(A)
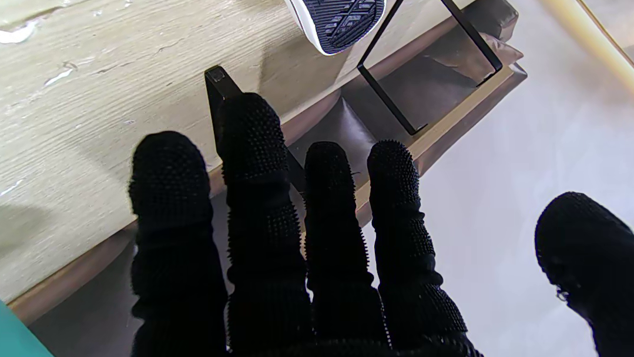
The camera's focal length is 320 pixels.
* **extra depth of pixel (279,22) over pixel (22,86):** 11 centimeters
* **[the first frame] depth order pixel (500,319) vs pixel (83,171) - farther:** pixel (500,319)
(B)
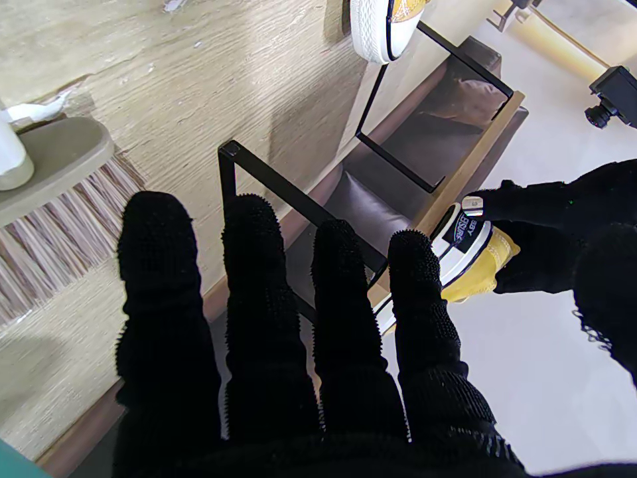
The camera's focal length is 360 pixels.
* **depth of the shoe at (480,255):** 27 centimeters
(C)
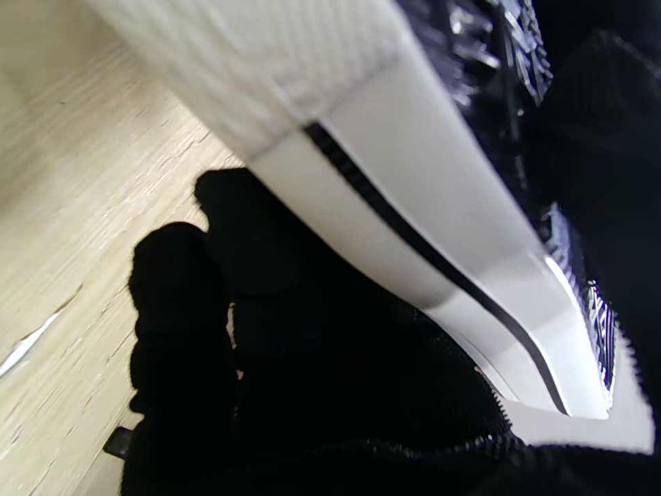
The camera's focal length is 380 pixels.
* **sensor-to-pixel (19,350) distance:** 14 centimeters
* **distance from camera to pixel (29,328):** 14 centimeters
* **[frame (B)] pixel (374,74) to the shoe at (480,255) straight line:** 30 centimeters
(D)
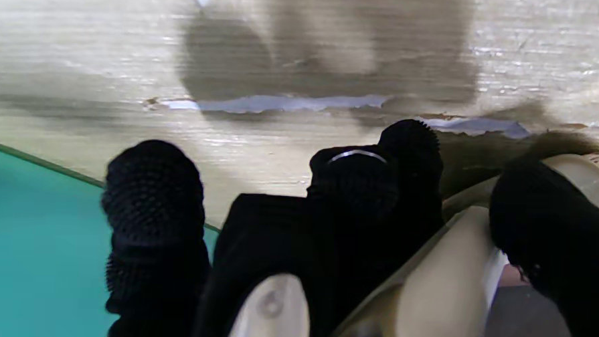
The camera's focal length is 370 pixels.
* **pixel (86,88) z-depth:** 10 centimeters
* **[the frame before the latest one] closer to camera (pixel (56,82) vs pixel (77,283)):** pixel (56,82)
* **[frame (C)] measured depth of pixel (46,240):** 13 centimeters
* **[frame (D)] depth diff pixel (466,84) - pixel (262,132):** -3 centimeters
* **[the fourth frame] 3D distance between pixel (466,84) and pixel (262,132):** 7 centimeters
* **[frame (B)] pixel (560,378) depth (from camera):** 47 centimeters
